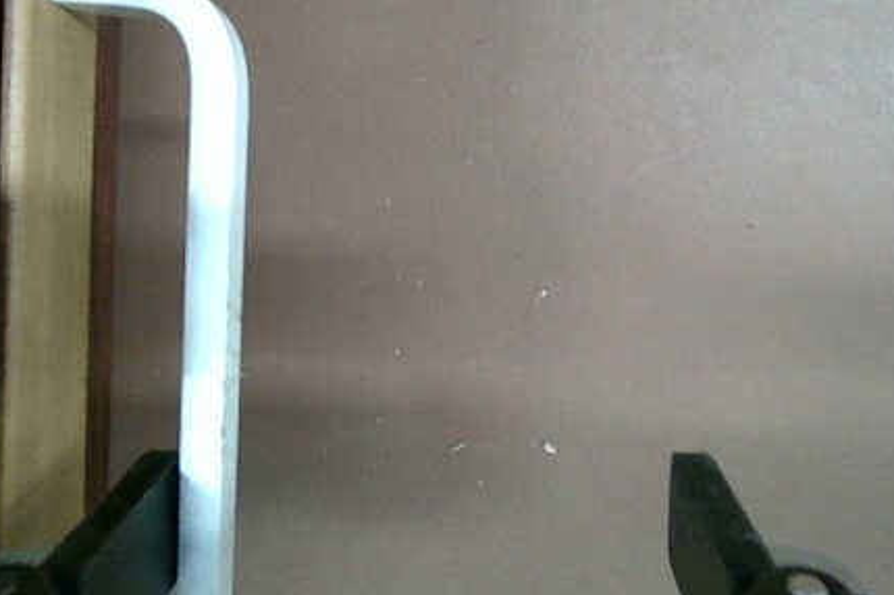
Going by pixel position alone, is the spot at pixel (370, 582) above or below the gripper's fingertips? Below
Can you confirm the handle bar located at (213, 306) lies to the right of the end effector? No
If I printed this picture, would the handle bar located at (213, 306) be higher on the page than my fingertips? Yes
